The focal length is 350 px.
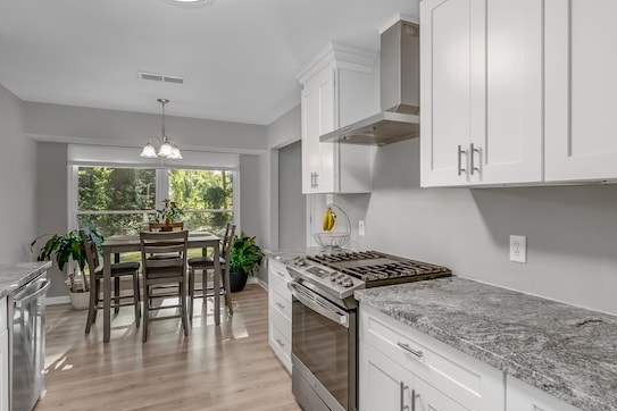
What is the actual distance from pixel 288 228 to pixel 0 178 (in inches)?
129

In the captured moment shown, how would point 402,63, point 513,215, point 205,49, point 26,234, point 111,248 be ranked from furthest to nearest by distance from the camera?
point 26,234 > point 111,248 > point 205,49 > point 402,63 > point 513,215

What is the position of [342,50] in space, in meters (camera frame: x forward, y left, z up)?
(2.61, -0.26, 1.15)

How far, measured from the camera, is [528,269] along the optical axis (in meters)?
1.54

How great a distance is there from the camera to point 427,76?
5.60 feet

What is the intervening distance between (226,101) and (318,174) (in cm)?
179

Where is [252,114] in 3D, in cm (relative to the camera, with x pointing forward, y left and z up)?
(463, 71, 118)

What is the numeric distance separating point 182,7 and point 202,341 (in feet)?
9.20

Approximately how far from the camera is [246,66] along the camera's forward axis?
3.03 m

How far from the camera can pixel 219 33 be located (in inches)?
96.5

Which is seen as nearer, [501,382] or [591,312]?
[501,382]

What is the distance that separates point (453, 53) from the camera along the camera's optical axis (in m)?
1.55

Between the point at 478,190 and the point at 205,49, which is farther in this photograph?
the point at 205,49

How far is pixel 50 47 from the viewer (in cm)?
271

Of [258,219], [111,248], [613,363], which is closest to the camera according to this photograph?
[613,363]

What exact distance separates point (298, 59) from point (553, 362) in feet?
8.75

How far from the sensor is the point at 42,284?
2.35 m

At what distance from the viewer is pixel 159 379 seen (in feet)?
8.83

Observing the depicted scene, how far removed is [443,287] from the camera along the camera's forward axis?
1.69m

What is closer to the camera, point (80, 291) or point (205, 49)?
point (205, 49)

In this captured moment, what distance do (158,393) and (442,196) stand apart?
2.35 meters

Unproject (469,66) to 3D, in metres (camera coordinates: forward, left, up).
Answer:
(1.46, -0.69, 0.59)

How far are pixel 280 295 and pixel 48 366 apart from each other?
1.98 meters
